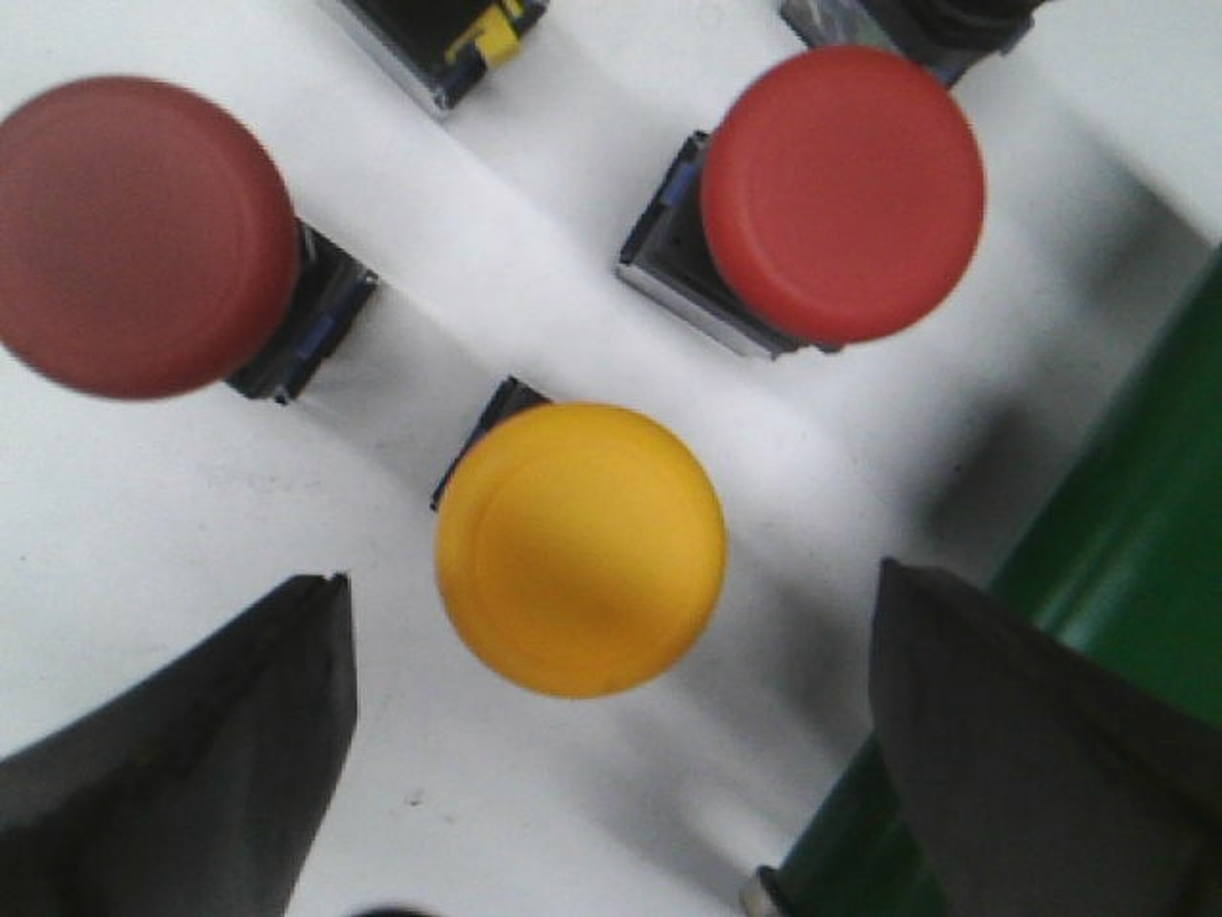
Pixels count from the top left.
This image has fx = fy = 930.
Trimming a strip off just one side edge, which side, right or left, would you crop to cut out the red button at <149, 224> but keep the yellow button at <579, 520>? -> left
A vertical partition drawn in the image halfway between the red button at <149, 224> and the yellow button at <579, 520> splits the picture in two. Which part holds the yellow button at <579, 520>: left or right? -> right
